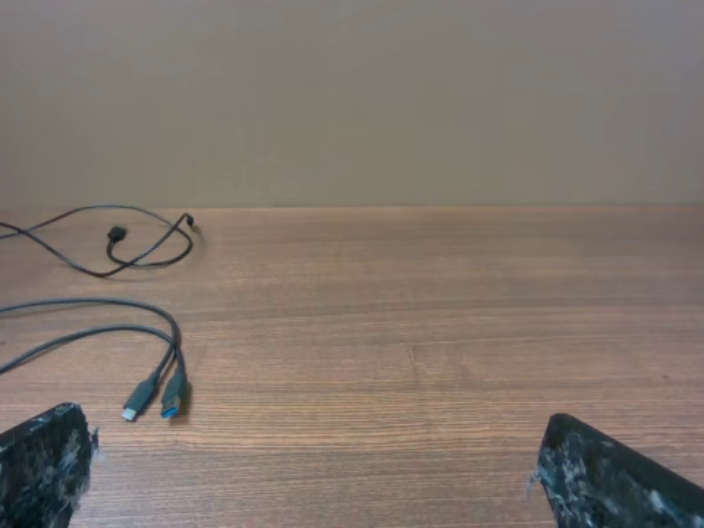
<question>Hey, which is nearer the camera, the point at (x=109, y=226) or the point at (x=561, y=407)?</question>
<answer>the point at (x=561, y=407)</answer>
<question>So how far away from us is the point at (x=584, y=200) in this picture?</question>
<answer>around 64.2 cm</answer>
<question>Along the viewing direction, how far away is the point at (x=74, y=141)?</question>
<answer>around 55.5 cm</answer>
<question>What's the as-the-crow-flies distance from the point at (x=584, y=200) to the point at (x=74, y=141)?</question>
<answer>around 65.1 cm</answer>
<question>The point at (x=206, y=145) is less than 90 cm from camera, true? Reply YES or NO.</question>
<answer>YES</answer>
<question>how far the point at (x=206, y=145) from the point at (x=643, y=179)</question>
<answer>around 55.7 cm</answer>
